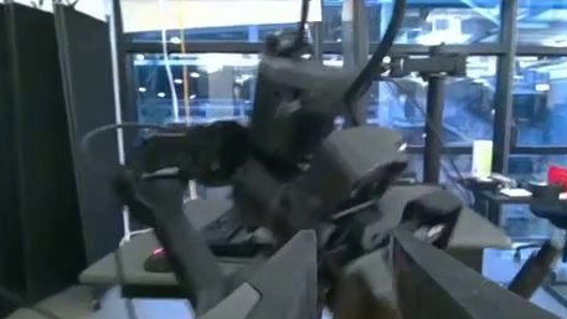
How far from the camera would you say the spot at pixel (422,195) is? approximately 0.9 ft
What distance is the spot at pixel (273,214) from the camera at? approximately 1.0 ft
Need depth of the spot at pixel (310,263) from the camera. approximately 0.3 ft
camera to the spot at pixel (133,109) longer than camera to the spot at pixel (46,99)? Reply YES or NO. YES
